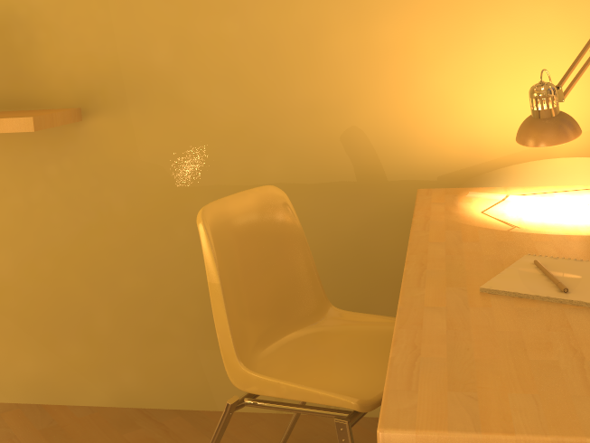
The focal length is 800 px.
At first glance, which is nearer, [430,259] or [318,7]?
[430,259]

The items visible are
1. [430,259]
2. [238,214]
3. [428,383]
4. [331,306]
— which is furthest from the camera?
[331,306]

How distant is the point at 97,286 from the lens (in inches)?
100

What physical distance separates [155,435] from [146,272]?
488mm

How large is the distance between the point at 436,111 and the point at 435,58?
0.48 ft

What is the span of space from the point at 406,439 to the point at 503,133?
4.99 ft

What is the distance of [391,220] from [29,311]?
1.22 metres

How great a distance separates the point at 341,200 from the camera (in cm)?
234

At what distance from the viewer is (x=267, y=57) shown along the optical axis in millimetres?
2288

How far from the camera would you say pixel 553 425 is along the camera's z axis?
841 mm

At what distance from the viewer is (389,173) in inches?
90.5

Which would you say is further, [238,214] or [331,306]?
[331,306]

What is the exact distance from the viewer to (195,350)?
99.7 inches

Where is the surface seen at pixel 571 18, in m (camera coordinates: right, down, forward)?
(0.73, -0.54, 2.12)

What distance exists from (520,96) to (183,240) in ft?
3.52

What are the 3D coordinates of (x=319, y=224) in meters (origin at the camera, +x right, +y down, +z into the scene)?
(0.07, 0.01, 2.37)

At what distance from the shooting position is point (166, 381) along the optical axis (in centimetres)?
257

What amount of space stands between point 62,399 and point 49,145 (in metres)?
0.84

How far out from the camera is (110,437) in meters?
2.43

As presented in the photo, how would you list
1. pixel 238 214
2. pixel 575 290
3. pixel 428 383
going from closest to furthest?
1. pixel 428 383
2. pixel 575 290
3. pixel 238 214

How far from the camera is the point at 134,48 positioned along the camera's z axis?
92.6 inches

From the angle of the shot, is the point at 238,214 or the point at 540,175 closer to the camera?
the point at 238,214

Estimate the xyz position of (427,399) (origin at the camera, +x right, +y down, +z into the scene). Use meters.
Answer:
(0.15, 0.20, 0.92)
